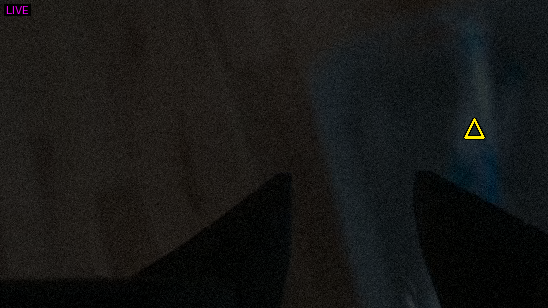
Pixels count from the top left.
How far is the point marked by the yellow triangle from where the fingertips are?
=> 146 mm.
